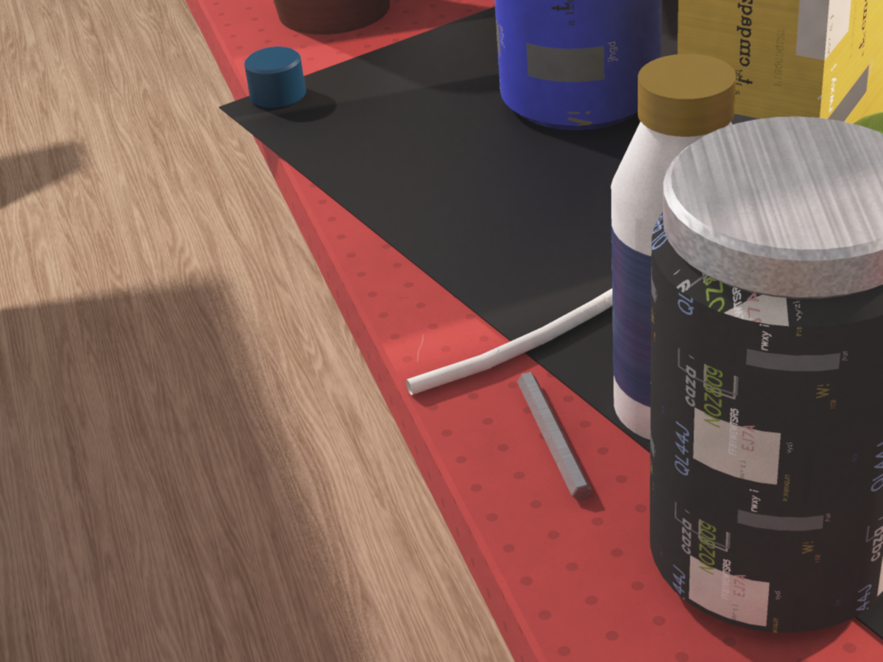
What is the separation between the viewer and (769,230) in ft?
1.234

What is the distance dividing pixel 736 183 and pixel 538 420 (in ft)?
0.530

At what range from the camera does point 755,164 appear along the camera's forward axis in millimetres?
402

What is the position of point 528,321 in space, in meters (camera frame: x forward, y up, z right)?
(0.588, 0.004, 0.034)

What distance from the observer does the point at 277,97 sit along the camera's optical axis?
0.741 meters

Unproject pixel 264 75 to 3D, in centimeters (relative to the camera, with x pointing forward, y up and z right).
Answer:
(73.4, 12.6, -8.7)

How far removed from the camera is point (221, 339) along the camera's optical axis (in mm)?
1863

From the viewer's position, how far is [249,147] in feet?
7.375

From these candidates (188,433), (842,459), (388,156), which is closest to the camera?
(842,459)

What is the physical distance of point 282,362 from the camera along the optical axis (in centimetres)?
181.6

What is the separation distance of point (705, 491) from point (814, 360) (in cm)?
6.0

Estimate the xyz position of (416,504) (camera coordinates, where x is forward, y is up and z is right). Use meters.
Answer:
(1.597, -0.185, -0.026)

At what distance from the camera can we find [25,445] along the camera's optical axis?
1.727m

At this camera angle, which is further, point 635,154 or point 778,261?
point 635,154

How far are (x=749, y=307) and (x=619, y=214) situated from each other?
4.28 inches

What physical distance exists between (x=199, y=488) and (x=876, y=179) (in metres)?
1.326

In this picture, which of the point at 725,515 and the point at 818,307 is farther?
the point at 725,515

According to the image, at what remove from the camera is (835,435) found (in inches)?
15.66

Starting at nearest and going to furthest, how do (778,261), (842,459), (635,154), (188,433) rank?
(778,261), (842,459), (635,154), (188,433)

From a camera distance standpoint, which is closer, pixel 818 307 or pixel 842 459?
pixel 818 307

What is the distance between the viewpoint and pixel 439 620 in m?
1.462

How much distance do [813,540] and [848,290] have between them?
8.4 cm
